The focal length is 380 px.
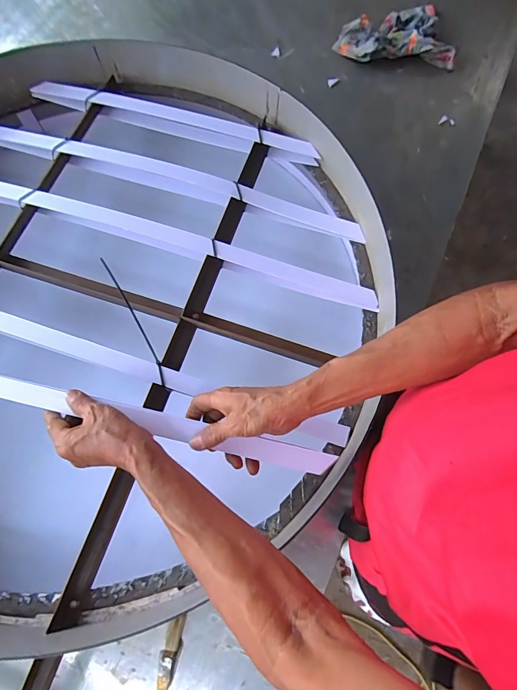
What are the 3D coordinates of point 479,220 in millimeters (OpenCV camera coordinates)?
(939, -528, 1609)

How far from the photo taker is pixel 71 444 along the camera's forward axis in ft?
1.36

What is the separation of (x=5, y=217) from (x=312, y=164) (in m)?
0.58

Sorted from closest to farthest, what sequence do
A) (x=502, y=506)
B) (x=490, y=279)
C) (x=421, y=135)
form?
(x=502, y=506), (x=421, y=135), (x=490, y=279)

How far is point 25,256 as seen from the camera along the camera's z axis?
754 millimetres

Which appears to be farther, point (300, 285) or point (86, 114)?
point (86, 114)

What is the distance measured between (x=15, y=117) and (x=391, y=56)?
816mm

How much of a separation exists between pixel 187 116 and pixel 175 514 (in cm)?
65.0

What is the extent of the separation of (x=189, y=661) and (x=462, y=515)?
46.7cm

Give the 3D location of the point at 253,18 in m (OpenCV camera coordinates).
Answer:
(-0.011, -0.762, 0.887)

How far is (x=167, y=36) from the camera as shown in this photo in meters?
0.90

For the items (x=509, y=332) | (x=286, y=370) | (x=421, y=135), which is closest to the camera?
(x=509, y=332)

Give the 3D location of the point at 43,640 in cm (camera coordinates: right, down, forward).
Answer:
(-24.1, 33.1, 42.6)

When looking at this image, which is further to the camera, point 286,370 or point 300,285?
point 286,370

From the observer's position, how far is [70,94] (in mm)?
684

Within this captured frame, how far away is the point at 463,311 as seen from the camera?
0.38 metres

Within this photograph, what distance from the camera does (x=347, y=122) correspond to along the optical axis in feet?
2.69

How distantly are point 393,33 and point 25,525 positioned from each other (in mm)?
1227

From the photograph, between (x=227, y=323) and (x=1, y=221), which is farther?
(x=1, y=221)

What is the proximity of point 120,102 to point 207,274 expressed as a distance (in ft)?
1.21

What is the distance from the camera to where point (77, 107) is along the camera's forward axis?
70.0 centimetres

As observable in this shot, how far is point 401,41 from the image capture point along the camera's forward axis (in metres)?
0.87

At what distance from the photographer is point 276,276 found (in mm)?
595
